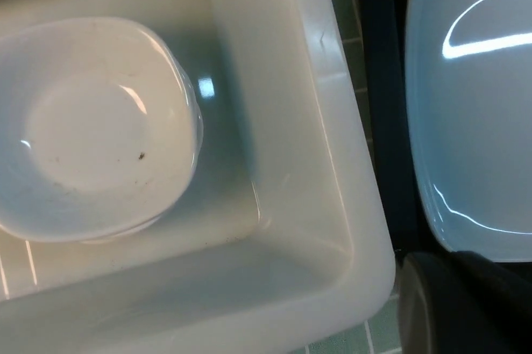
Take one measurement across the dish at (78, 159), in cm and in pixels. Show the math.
Actual span ≈ 12.3 cm
Edges: (73, 18), (88, 239)
Span in the image = √((88 - 73)² + (239 - 18)²) = 222 px
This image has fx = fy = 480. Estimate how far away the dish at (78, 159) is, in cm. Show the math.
Depth = focal length × actual span / span in the image = 480 × 12.3 / 222 = 26.6 cm
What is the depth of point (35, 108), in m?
0.29
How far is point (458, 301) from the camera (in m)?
0.09
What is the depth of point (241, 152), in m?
0.36
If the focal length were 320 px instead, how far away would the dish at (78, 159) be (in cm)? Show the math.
Depth = focal length × actual span / span in the image = 320 × 12.3 / 222 = 17.7 cm
